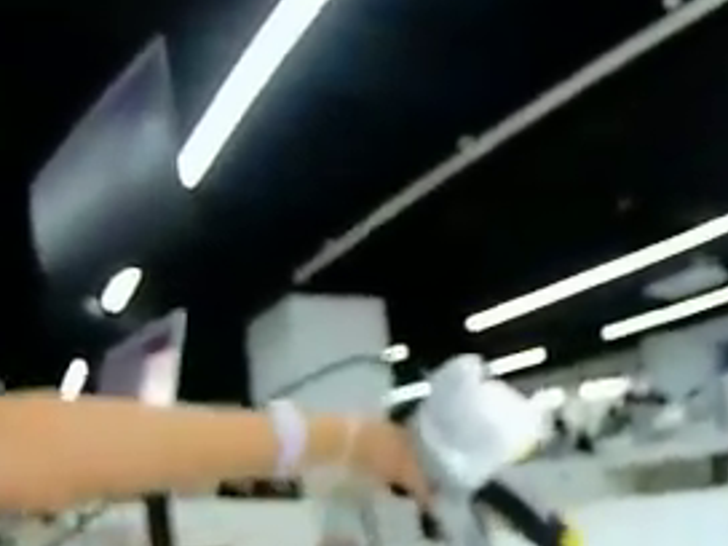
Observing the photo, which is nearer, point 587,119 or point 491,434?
point 491,434

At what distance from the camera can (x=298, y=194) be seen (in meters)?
3.95

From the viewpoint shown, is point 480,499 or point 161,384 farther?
point 161,384

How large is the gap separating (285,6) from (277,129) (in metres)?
1.31

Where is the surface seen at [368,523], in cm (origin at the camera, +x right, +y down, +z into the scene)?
(4.3, 160.7, 341.5)

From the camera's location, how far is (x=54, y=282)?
111.4 cm

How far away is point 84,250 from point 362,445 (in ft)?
2.77

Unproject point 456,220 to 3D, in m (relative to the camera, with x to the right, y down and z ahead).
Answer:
(0.739, -0.427, 4.512)

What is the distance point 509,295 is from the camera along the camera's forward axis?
5.40m

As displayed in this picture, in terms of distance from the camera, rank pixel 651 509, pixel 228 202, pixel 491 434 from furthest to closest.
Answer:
pixel 228 202 → pixel 651 509 → pixel 491 434

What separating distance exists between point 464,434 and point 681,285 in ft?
17.98

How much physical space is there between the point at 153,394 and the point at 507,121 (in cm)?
279.8

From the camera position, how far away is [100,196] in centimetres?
98.0

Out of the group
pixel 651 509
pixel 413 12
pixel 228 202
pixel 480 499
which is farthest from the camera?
pixel 228 202

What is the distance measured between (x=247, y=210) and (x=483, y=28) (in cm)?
216.0

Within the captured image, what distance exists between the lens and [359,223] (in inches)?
168.99

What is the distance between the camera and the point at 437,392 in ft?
1.13

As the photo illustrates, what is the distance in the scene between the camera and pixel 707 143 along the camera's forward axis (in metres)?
3.48

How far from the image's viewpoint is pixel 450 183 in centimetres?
404.8

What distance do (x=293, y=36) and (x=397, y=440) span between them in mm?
2102

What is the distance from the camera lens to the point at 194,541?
1896 millimetres

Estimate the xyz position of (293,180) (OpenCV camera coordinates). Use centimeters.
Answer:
(-47.2, -63.2, 380.1)

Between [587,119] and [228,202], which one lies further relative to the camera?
[228,202]
